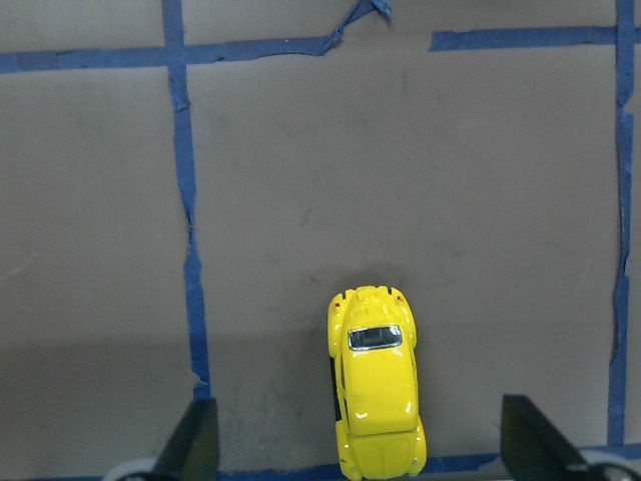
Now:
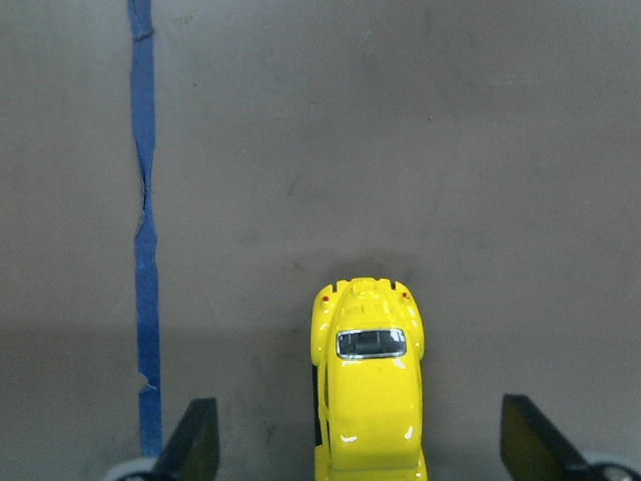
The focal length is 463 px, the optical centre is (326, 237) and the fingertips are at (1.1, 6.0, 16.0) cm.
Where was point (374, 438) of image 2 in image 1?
[381, 411]
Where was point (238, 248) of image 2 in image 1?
[266, 269]
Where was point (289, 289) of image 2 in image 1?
[308, 298]
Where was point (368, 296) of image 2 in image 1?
[370, 300]
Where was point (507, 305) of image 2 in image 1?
[481, 301]
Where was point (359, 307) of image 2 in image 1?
[363, 309]
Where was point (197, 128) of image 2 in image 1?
[228, 178]
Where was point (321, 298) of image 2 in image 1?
[333, 304]
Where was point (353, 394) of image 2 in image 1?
[363, 378]
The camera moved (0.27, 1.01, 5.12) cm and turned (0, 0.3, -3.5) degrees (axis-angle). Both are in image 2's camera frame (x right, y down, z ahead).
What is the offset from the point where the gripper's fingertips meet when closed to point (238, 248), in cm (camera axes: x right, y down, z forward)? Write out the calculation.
Same point in image 1: (266, 269)
Lens distortion: small
With the camera's turn undone = (266, 269) rotated by (0, -0.3, 3.5) degrees = (262, 265)
Parallax in x = 262 - 238 = 24 px
Pixels from centre = 262 - 326 = -64 px
Depth = (focal length · move right - pixels from centre · move ahead) / parallax = (463 · 0.27 - (-64) · 5.12) / 24 = (125.01 - (-327.68)) / 24 = 452.69 / 24 = 18.9 cm
Right of the camera = (x - centre x) · depth / focal length = (238 - 326) · 18.9 / 463 = -3.6 cm
Down from the camera = (y - centre y) · depth / focal length = (248 - 237) · 18.9 / 463 = 0.4 cm
From the fingertips = (right, down, depth) - fingertips = (-3.6, 0.4, 18.9) - (1.1, 6.0, 16.0) = (-4.7, -5.6, 2.9) cm
Between the fingers? no
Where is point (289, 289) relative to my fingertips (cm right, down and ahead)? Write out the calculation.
Same point in image 1: (308, 298)
Lens distortion: small
With the camera's turn undone = (308, 298) rotated by (0, -0.3, 3.5) degrees = (302, 297)
Parallax in x = 302 - 289 = 13 px
Pixels from centre = 302 - 326 = -24 px
Depth = (focal length · move right - pixels from centre · move ahead) / parallax = (463 · 0.27 - (-24) · 5.12) / 13 = (125.01 - (-122.88)) / 13 = 247.89 / 13 = 19.1 cm
Right of the camera = (x - centre x) · depth / focal length = (289 - 326) · 19.1 / 463 = -1.5 cm
Down from the camera = (y - centre y) · depth / focal length = (289 - 237) · 19.1 / 463 = 2.1 cm
From the fingertips = (right, down, depth) - fingertips = (-1.5, 2.1, 19.1) - (1.1, 6.0, 16.0) = (-2.6, -3.9, 3.1) cm
Between the fingers? no
